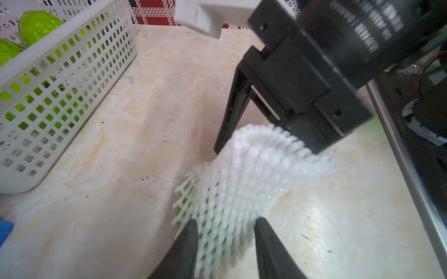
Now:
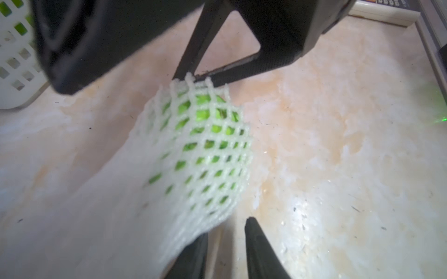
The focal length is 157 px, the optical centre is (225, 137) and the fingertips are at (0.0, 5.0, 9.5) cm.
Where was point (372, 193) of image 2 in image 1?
[319, 220]
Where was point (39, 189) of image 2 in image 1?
[47, 256]
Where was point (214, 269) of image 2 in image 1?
out of view
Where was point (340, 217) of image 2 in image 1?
[292, 246]
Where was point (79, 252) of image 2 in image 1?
out of view
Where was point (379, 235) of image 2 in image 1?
[327, 258]
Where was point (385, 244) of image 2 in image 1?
[333, 265]
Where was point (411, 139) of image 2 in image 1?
[353, 164]
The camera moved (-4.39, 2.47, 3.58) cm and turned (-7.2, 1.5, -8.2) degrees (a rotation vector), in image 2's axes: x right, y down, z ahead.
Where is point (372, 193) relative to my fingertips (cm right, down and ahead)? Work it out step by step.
Match in image 1: (319, 220)
Lens distortion: small
Without the rotation = (319, 220) rotated by (7.2, -1.5, 8.2) degrees = (298, 206)
Disparity in x = 298 - 372 = -74 px
Pixels from centre = 298 - 225 = 73 px
Depth = (focal length × move right - pixels from centre × move ahead) / disparity = (157 × (-4.39) - 73 × 3.58) / (-74) = (-689.23 - 261.34) / (-74) = -950.57 / (-74) = 12.8 cm
Right of the camera ≈ 11.9 cm
Down from the camera ≈ 4.3 cm
Offset = (right, down, depth) - fingertips = (11.9, 4.3, 12.8) - (0.0, 5.0, 9.5) = (11.9, -0.7, 3.3) cm
Between the fingers? no
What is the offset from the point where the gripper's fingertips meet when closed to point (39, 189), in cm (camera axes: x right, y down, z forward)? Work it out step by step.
Match in image 1: (47, 256)
Lens distortion: small, but non-square pixels can throw off triangulation
Depth by eye ≈ 11.7 cm
Right of the camera ≈ -13.9 cm
Down from the camera ≈ 3.6 cm
Offset = (right, down, depth) - fingertips = (-13.9, 3.6, 11.7) - (0.0, 5.0, 9.5) = (-13.9, -1.4, 2.2) cm
Between the fingers? no
